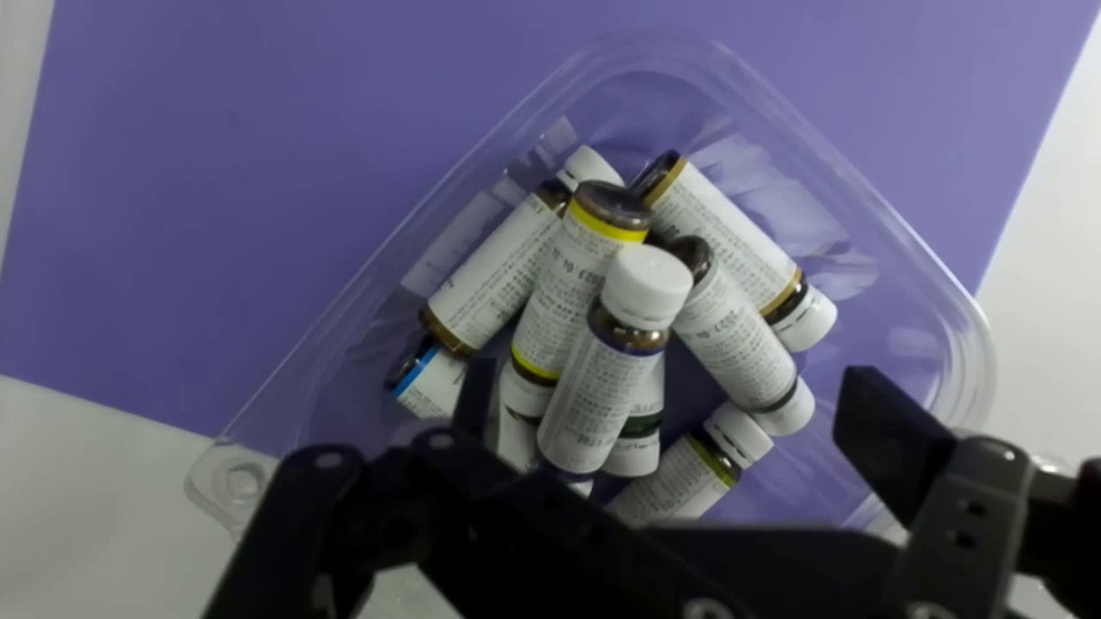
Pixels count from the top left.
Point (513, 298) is 1 in above the table.
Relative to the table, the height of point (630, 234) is 2 in.
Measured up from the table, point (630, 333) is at 2 in.
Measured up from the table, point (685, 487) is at 1 in.
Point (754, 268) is 1 in above the table.
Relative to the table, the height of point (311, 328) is 0 in.
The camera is 9 in above the table.
